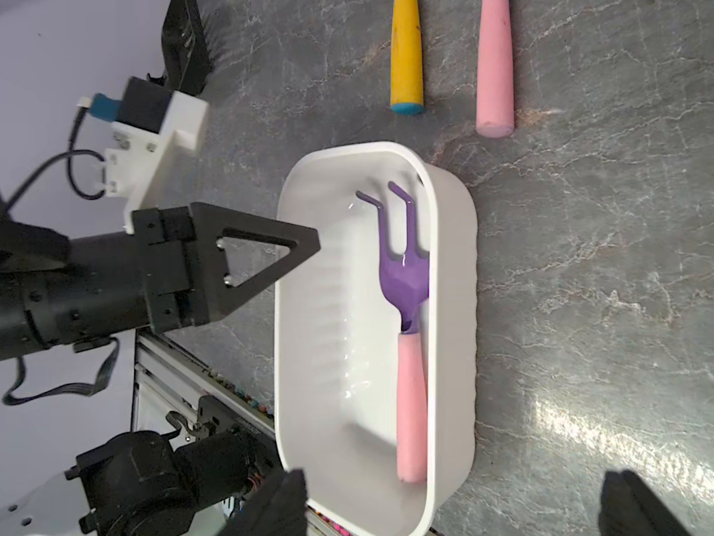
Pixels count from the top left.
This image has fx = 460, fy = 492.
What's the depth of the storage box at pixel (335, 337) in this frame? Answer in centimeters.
40.6 centimeters
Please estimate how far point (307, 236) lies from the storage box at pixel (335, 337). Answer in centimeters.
11.2 centimeters
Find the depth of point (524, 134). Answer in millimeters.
289 millimeters
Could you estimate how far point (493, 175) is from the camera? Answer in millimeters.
308 millimeters
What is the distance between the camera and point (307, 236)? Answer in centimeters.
32.4 centimeters
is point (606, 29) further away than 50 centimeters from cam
no
